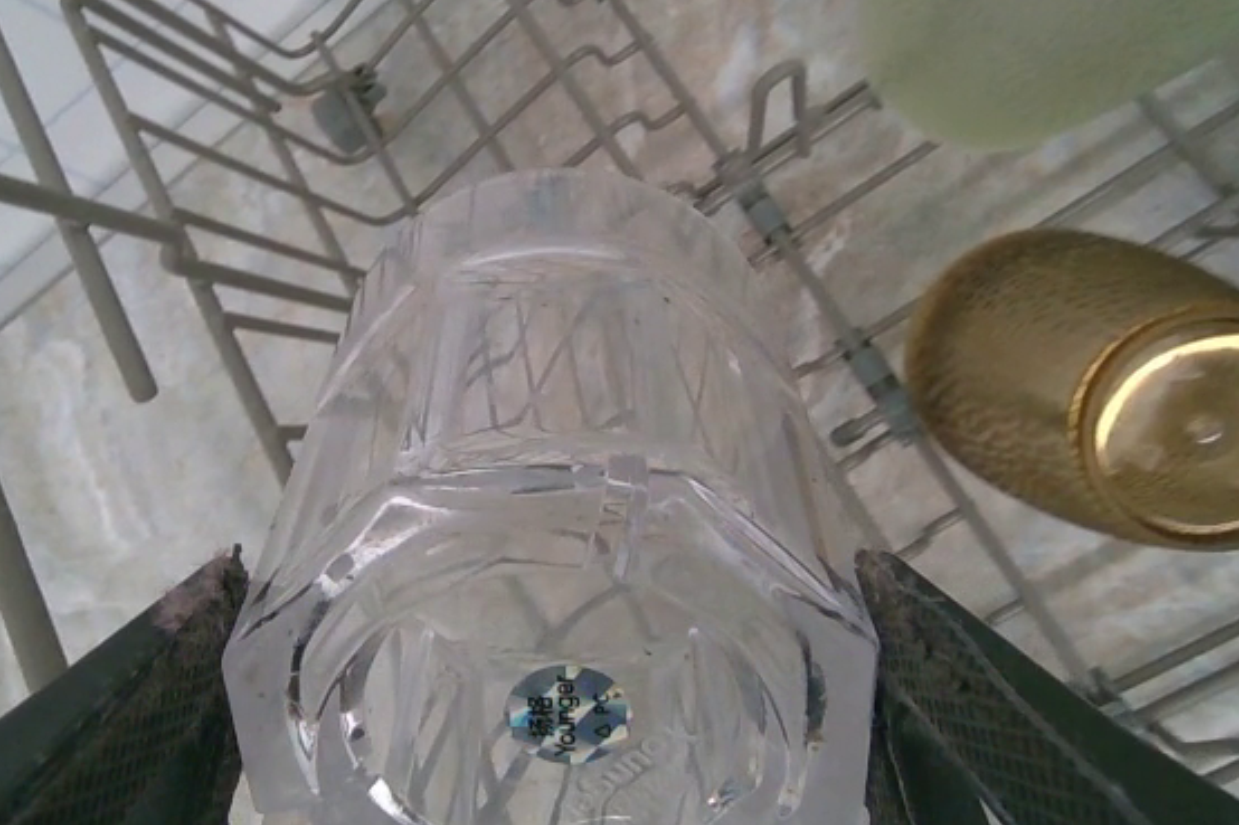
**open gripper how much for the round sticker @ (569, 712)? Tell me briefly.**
Close to 1.2 centimeters.

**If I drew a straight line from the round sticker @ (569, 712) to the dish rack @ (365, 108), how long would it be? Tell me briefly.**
Approximately 32.6 centimeters.

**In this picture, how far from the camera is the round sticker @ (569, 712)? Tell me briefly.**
8.5 centimeters, roughly.

